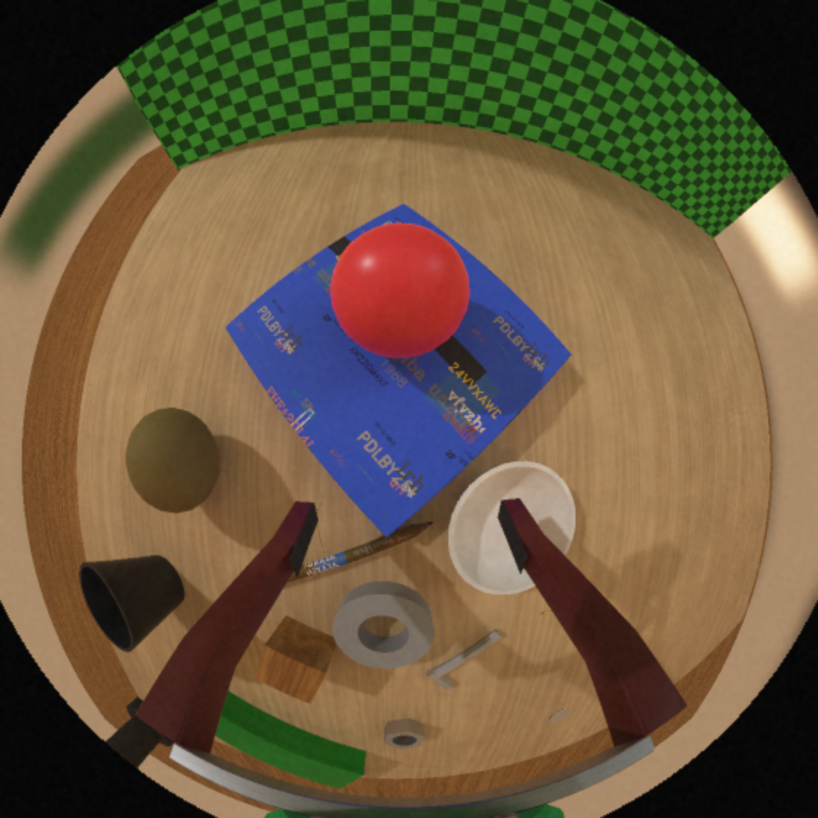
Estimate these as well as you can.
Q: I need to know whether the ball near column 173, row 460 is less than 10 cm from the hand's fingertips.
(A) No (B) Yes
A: (A)
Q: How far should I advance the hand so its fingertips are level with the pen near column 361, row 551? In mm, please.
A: 13 mm
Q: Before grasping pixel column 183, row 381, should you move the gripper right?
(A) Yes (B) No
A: (B)
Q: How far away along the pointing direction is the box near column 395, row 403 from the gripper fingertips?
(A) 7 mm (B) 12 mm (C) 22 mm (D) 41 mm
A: (D)
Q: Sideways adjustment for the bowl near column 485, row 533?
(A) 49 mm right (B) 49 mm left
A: (A)
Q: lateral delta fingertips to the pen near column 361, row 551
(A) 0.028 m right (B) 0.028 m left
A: (B)
